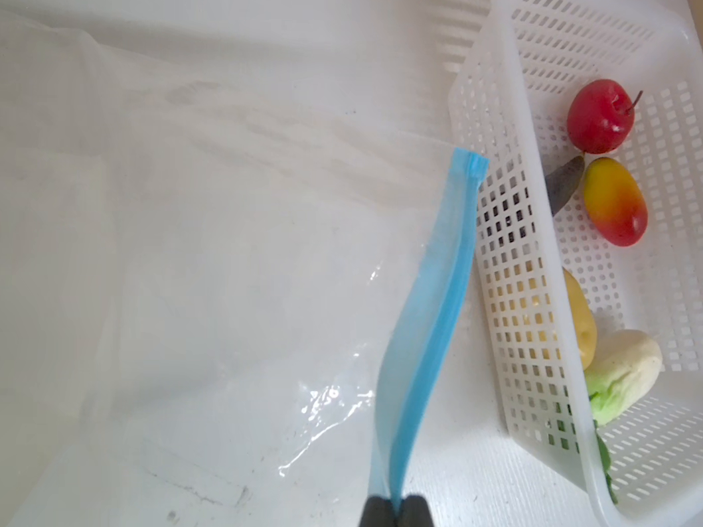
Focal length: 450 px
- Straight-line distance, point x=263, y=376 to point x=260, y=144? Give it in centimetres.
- roughly 13.7 cm
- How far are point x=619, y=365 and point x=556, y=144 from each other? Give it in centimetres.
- roughly 20.5 cm
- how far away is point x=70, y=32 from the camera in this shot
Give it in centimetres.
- roughly 26.1 cm
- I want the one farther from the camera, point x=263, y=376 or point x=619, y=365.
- point x=619, y=365
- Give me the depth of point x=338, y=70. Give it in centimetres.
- roughly 33.1 cm
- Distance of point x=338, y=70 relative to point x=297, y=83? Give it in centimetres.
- roughly 3.7 cm
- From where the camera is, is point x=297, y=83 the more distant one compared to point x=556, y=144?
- no
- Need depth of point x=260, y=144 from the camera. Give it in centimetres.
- roughly 29.5 cm
